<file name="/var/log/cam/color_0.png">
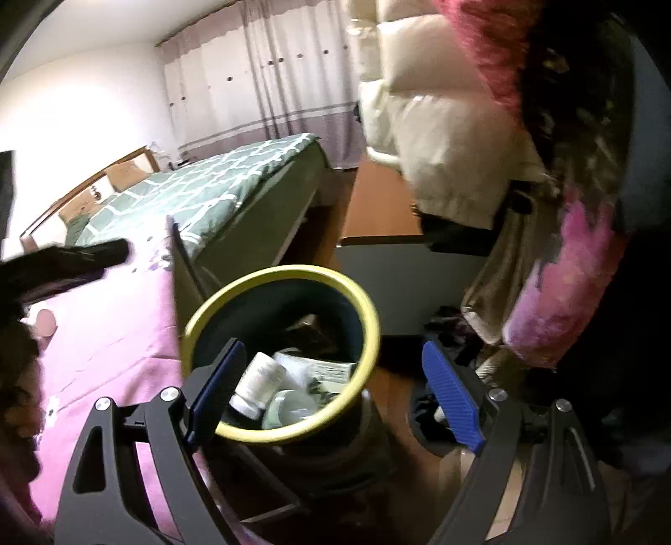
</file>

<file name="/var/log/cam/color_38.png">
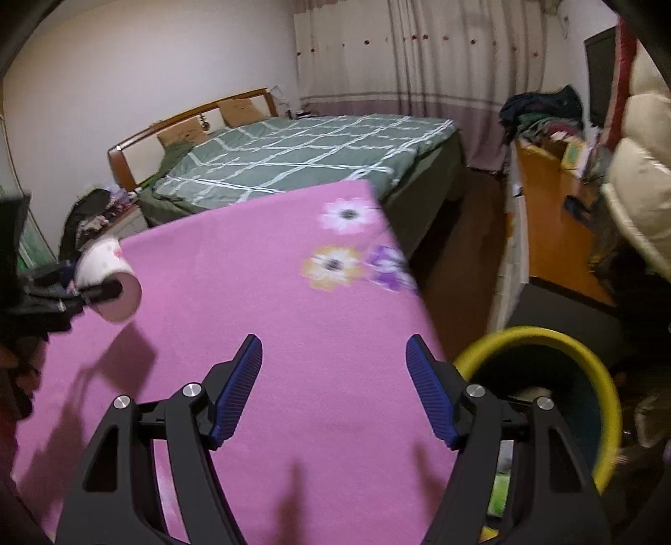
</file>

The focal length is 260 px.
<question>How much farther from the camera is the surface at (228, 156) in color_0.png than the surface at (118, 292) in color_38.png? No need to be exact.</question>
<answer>1.8 m</answer>
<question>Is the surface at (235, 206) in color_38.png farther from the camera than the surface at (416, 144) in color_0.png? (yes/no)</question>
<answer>Yes</answer>
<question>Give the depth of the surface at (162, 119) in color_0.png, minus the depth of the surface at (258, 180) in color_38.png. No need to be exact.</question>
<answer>1.4 m</answer>
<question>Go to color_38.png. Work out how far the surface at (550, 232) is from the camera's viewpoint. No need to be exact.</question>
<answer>About 0.5 m</answer>
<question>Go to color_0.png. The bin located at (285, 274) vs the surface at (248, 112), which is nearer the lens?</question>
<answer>The bin located at (285, 274)</answer>
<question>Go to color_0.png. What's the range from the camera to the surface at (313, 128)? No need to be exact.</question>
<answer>About 2.5 m</answer>
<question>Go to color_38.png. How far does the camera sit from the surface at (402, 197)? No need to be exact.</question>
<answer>About 0.9 m</answer>
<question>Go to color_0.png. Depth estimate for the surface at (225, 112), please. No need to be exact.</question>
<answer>About 2.5 m</answer>
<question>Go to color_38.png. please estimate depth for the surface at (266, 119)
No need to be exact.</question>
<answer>About 2.3 m</answer>
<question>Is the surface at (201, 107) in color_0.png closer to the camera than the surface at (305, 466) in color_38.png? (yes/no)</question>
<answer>No</answer>
